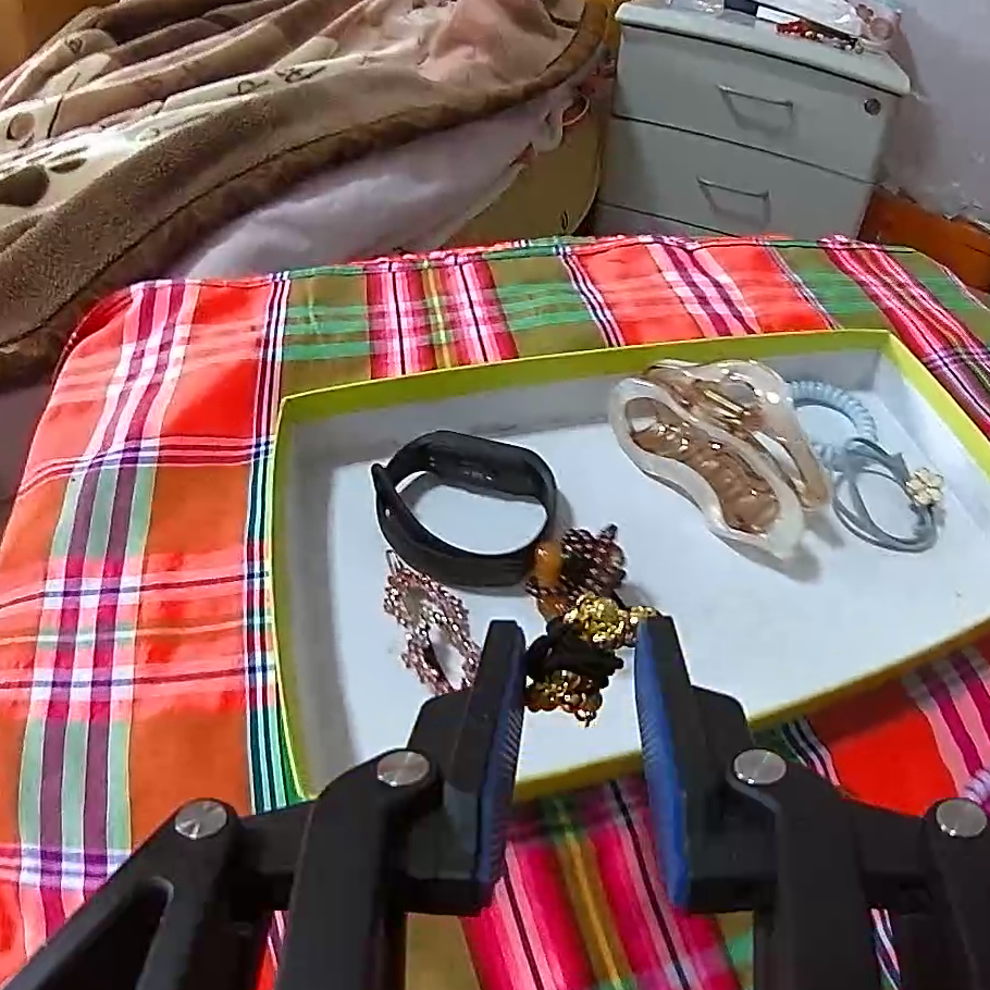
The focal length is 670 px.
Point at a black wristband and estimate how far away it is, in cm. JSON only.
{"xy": [456, 457], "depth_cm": 23.5}
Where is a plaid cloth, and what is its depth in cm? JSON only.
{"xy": [124, 693], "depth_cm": 17.0}
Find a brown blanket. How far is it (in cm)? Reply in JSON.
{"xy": [165, 143], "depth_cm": 40.1}
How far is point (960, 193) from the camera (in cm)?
98.5
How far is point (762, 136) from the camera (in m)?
0.81
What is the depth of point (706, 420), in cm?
22.1
